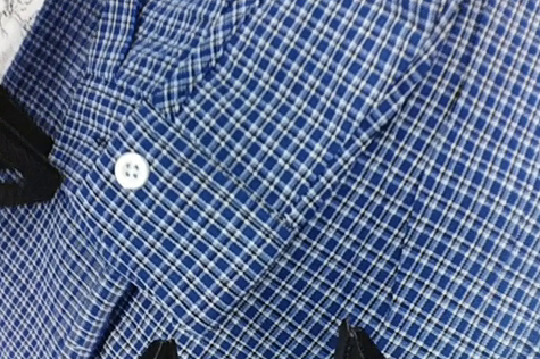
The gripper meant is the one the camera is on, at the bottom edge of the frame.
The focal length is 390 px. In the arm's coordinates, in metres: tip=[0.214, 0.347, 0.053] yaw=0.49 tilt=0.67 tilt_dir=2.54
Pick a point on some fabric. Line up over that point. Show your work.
Fabric: pixel (359, 83)
Where the gripper would land: (284, 319)
Gap right in the picture ≈ 0.030 m
Gap up in the picture ≈ 0.079 m
Picture right, in the arm's axes = (cos(yaw), sin(yaw)) = (cos(0.49), sin(0.49)) = (0.882, 0.471)
Picture up, in the arm's axes = (-sin(yaw), cos(yaw)) = (-0.471, 0.882)
Move = gap right · picture right + gap up · picture up = 0.030 · (0.882, 0.471) + 0.079 · (-0.471, 0.882) = (-0.011, 0.084) m
New position = tip + move = (0.214, 0.347) + (-0.011, 0.084) = (0.203, 0.431) m
Length of the move = √((-0.011)² + 0.084²) = 0.085 m
Already lined up (within 0.02 m)? 0.085 ≥ 0.02, so no
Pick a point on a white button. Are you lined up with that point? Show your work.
White button: pixel (132, 167)
Where the gripper would land: (284, 319)
Gap right in the picture ≈ -0.050 m
Gap up in the picture ≈ 0.054 m
Picture right, in the arm's axes = (cos(yaw), sin(yaw)) = (cos(0.49), sin(0.49)) = (0.882, 0.471)
Picture up, in the arm's axes = (-sin(yaw), cos(yaw)) = (-0.471, 0.882)
Move = gap right · picture right + gap up · picture up = -0.050 · (0.882, 0.471) + 0.054 · (-0.471, 0.882) = (-0.070, 0.024) m
New position = tip + move = (0.214, 0.347) + (-0.070, 0.024) = (0.144, 0.371) m
Length of the move = √((-0.070)² + 0.024²) = 0.074 m
Lined up (within 0.02 m)? 0.074 ≥ 0.02, so no
